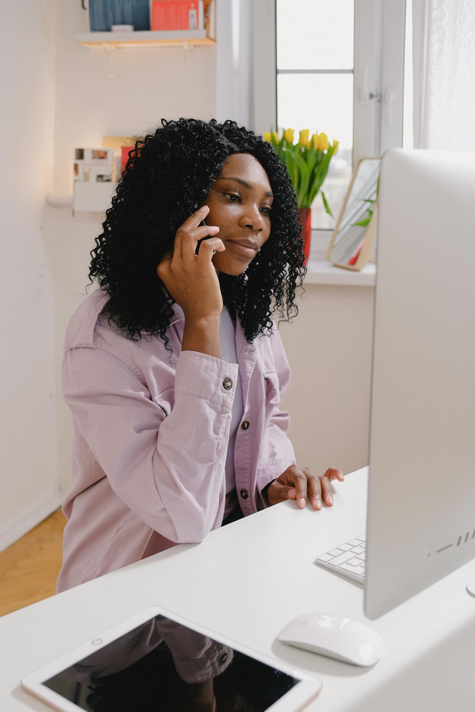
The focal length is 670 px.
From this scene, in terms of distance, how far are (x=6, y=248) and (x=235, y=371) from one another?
1565 mm

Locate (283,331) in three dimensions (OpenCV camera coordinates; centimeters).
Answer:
(17, -9, 243)

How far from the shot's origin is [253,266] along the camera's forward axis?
1.42 meters

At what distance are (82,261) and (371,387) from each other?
7.41ft

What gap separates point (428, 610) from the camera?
776mm

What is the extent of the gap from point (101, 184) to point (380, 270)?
7.04 feet

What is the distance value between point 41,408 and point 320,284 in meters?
1.18

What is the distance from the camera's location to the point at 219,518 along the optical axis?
3.72 ft

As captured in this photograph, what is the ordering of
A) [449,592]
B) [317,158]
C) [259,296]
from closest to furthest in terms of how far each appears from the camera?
[449,592]
[259,296]
[317,158]

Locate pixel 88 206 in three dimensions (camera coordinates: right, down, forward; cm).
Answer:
(-56, -56, 250)

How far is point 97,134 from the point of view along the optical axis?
8.29 feet

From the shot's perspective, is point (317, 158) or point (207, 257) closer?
point (207, 257)

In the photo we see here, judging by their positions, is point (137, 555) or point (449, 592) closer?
point (449, 592)

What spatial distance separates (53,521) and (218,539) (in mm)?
1826

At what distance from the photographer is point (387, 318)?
1.70 ft

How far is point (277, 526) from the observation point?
101cm

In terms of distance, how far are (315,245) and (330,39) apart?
2.51 ft

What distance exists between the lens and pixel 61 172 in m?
2.60

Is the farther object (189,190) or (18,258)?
(18,258)

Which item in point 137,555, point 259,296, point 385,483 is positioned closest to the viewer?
point 385,483

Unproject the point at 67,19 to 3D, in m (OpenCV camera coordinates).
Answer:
(-0.63, -1.25, 2.49)

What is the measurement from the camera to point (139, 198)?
1.14 metres

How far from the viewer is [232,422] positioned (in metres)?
1.26
